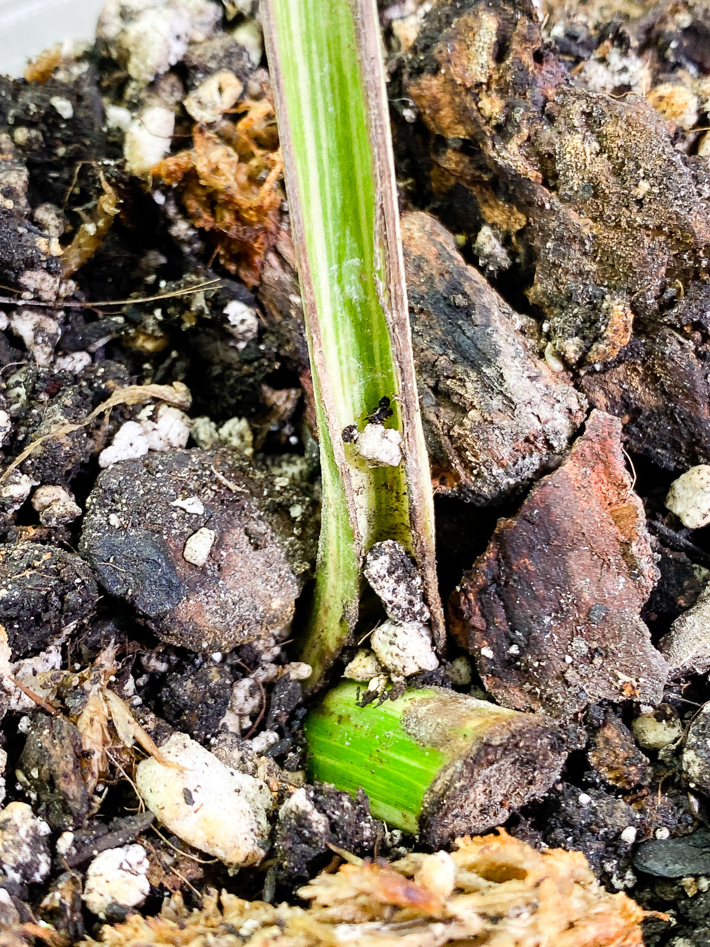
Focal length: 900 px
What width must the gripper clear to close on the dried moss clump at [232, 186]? about 14 mm
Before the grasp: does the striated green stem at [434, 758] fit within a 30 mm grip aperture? yes
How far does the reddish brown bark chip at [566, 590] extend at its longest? about 31 mm
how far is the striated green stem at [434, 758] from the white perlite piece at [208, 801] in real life about 21 mm
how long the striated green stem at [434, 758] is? about 24 mm
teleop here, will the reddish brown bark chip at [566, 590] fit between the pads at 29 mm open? yes
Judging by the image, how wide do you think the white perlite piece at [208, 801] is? about 8 mm
